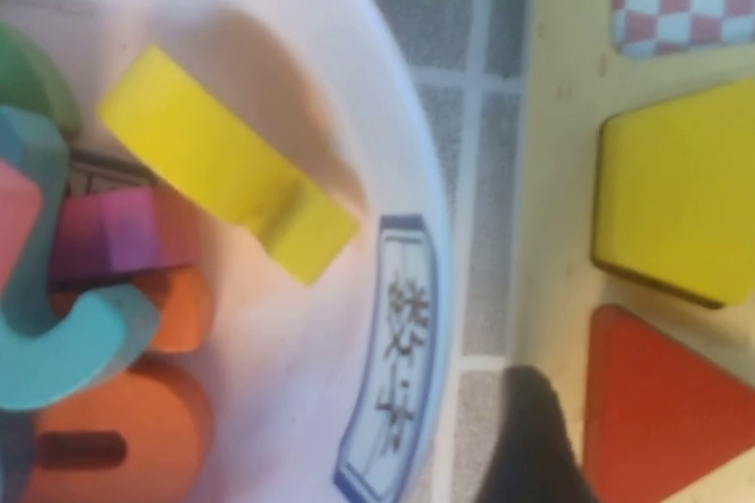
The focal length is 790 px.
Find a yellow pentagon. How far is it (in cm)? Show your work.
Position in the image: (697, 190)
Opposite edges: (673, 99), (729, 304)
Apparent span = √((729 − 673)² + (304 − 99)²) = 213 px
Real span ≈ 3.5 cm
Distance = focal length × real span / apparent span = 790 × 3.5 / 213 = 13.0 cm
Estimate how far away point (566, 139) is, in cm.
13.3
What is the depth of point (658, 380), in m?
0.133
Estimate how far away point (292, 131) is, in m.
0.124
